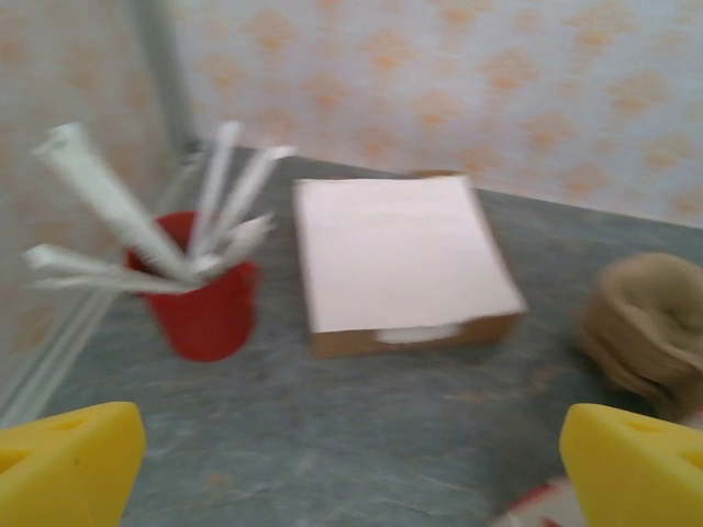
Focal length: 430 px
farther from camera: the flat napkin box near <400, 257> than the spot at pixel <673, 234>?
no
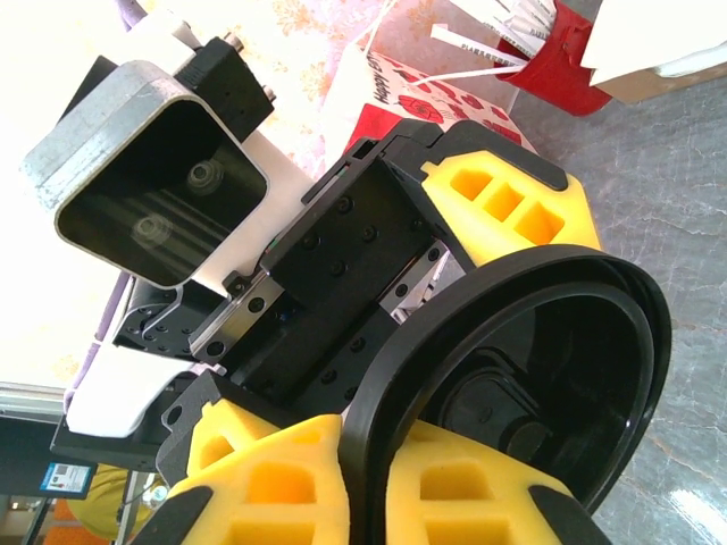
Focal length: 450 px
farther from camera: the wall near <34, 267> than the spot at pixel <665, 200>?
yes
